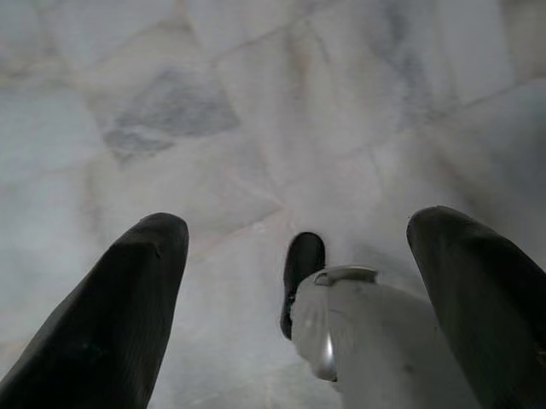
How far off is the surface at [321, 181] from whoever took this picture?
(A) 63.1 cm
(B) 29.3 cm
(A)
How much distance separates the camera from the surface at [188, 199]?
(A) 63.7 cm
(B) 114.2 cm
(A)
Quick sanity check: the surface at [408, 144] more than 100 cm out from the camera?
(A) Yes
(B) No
(B)
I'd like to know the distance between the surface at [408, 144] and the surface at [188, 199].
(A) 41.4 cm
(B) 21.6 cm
(A)
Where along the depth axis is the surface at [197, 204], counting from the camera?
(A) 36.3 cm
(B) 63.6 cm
(B)
